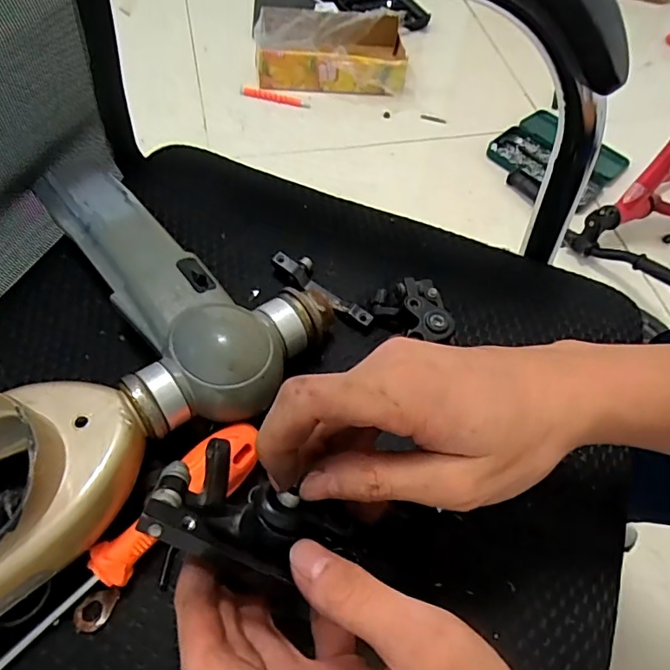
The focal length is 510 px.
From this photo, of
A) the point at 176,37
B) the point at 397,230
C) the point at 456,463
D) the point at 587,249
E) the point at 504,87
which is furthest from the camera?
the point at 176,37

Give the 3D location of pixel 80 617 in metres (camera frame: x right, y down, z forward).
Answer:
(-0.129, 0.143, 0.256)

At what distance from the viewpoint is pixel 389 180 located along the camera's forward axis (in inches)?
42.70

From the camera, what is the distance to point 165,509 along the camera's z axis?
18.3 cm

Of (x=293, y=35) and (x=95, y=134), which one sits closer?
(x=95, y=134)

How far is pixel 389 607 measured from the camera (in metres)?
0.164

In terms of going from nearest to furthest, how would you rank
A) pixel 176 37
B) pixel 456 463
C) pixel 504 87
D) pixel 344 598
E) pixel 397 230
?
pixel 344 598, pixel 456 463, pixel 397 230, pixel 504 87, pixel 176 37

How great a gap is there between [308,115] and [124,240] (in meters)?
0.933

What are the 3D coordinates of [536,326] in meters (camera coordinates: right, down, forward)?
(0.141, -0.006, 0.355)

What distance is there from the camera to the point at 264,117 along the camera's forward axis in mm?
1141

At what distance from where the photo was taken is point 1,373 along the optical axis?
0.331 meters

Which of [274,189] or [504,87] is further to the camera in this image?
[504,87]

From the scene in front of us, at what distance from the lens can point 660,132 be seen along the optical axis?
1272 mm

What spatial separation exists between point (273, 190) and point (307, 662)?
0.345 meters

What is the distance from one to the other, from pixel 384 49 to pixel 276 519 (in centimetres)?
133.1

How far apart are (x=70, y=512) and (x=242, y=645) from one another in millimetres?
107

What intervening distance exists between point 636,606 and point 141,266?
82.0cm

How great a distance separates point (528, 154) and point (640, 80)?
0.497 m

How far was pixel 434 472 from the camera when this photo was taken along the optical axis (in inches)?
7.50

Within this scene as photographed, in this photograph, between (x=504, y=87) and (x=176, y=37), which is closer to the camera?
(x=504, y=87)

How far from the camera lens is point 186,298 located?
32.2cm

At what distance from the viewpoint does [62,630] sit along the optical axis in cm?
25.2

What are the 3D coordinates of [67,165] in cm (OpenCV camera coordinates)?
(-20.6, -13.1, 39.1)
